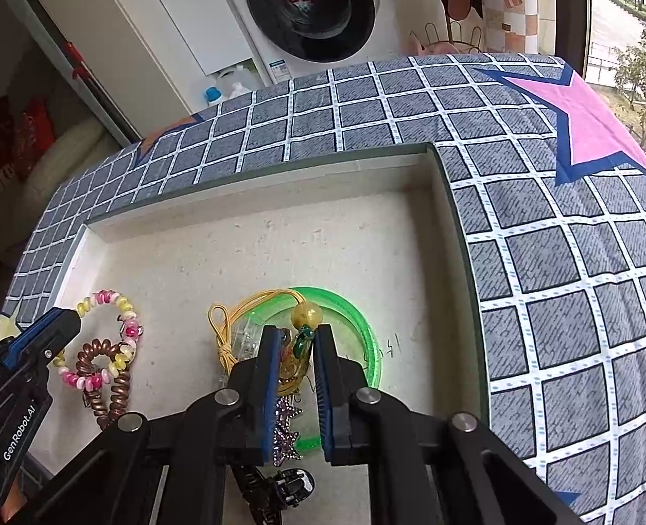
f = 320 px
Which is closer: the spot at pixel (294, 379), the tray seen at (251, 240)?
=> The spot at pixel (294, 379).
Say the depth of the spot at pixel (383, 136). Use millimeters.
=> 222 mm.
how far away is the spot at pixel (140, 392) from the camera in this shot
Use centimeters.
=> 16.1 cm.
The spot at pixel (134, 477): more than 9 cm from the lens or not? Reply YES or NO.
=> NO.
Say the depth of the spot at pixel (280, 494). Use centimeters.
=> 10.3 cm.
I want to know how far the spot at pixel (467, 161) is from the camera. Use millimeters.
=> 188 mm.
